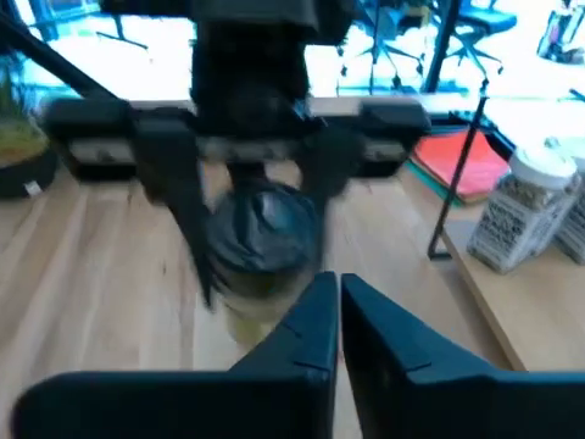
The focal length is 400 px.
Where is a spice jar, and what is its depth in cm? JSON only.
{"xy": [527, 196], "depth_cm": 30.6}
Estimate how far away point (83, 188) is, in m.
0.488
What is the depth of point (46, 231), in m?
0.427
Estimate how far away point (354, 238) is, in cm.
44.6
